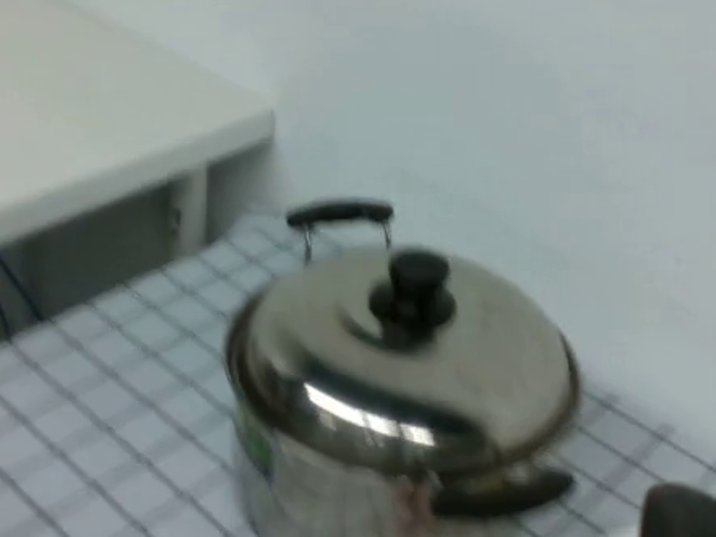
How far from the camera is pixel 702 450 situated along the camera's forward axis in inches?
30.50

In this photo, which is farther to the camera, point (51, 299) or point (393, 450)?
point (51, 299)

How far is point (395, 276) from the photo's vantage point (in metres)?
0.598

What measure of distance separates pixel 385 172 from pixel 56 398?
0.369m

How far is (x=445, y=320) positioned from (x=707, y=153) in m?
0.242

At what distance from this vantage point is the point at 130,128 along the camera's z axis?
0.917 m

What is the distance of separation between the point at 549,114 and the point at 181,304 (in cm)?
33.8

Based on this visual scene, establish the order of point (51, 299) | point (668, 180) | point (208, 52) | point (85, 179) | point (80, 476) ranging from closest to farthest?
point (80, 476) → point (668, 180) → point (85, 179) → point (208, 52) → point (51, 299)

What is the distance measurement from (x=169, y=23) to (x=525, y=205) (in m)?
0.454

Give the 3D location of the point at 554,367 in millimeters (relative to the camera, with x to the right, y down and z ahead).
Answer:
(121, 62, 615)

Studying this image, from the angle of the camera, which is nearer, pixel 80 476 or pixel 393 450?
pixel 393 450

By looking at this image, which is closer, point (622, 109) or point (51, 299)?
point (622, 109)

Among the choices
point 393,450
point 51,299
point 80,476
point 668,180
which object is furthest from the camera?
point 51,299

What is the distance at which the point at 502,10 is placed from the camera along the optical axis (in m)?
0.778

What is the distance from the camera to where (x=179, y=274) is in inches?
33.81

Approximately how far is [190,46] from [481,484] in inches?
25.66

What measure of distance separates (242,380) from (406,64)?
0.379m

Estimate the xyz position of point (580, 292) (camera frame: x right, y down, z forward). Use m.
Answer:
(0.184, 0.020, 0.824)

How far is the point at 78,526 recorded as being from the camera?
0.630 meters

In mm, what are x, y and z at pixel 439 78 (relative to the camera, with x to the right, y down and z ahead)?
(68, -161, 842)

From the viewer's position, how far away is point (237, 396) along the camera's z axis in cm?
59.7

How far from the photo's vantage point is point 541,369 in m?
0.606

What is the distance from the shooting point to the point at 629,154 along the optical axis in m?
0.750
